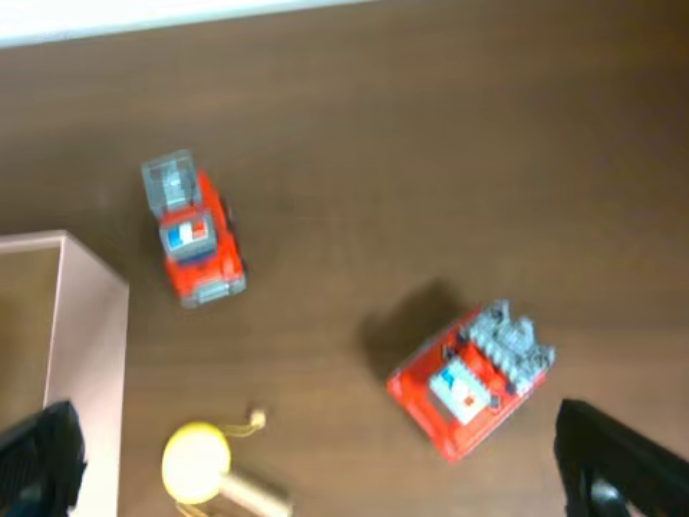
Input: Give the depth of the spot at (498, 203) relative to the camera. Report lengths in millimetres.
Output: 430 mm
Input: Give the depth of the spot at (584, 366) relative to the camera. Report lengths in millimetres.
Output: 372 mm
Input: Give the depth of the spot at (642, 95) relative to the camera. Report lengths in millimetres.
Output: 480 mm
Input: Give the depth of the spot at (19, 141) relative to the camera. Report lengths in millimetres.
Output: 458 mm
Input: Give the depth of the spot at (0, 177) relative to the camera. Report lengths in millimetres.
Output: 440 mm
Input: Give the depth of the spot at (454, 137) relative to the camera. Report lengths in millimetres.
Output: 460 mm
